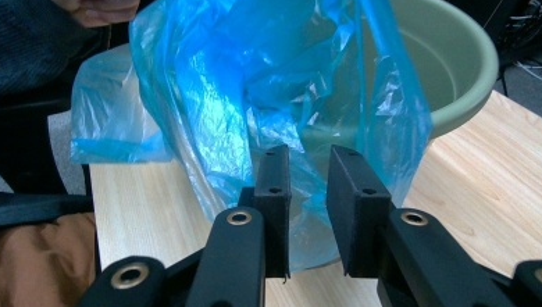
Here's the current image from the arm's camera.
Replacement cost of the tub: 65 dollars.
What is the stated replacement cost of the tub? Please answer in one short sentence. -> The stated replacement cost is 65 dollars.
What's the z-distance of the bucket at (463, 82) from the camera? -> 0.187m.
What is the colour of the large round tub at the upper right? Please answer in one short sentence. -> The tub is a pale green colour.
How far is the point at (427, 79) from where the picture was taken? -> 0.234m.
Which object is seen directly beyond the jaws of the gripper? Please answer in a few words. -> A translucent blue plastic bag
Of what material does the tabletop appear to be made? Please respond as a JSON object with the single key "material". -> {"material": "wood"}
